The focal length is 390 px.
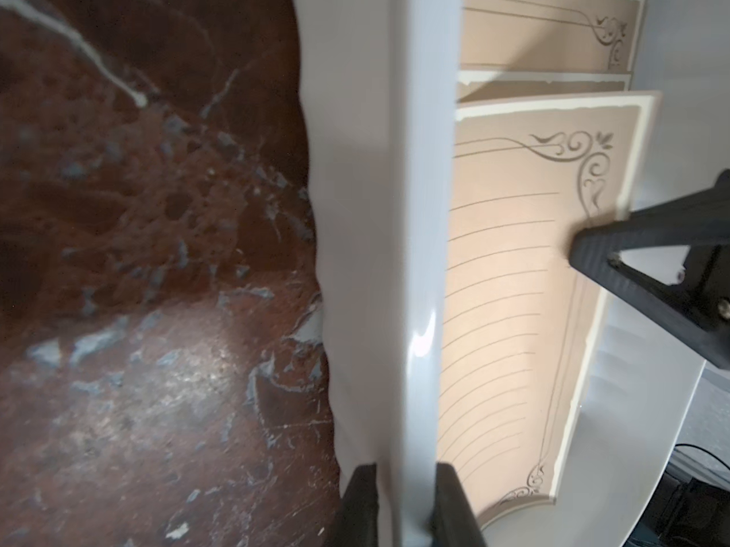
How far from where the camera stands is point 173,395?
118 mm

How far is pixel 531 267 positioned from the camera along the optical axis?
0.169m

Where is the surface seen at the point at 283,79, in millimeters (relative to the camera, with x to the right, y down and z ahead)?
(-21, -49, 105)

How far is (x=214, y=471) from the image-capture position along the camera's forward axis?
0.134 m

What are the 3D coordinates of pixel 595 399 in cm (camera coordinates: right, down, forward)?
(17.8, 9.1, 28.1)

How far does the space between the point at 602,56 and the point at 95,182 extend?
0.198 meters

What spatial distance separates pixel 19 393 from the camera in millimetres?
98

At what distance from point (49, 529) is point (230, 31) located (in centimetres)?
12.9

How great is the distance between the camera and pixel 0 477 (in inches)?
3.99

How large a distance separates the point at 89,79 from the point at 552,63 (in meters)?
0.154

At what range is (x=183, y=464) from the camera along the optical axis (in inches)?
4.99

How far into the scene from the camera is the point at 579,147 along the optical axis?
0.155 meters

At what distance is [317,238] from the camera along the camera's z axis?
0.122 metres

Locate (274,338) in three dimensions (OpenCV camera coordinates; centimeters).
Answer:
(-2.9, 2.0, 13.0)

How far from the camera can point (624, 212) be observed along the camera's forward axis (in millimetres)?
164

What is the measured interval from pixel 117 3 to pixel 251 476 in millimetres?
134

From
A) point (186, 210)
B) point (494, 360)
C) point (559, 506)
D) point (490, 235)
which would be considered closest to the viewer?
point (186, 210)

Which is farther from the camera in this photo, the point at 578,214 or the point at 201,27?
the point at 578,214

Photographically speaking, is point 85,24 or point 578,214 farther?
point 578,214

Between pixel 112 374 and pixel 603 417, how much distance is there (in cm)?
31.3

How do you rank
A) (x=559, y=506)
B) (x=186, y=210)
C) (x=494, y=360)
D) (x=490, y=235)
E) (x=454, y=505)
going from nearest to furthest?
(x=454, y=505) < (x=186, y=210) < (x=490, y=235) < (x=494, y=360) < (x=559, y=506)

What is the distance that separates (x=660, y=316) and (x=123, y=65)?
19.9 cm

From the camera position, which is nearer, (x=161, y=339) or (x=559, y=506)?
(x=161, y=339)
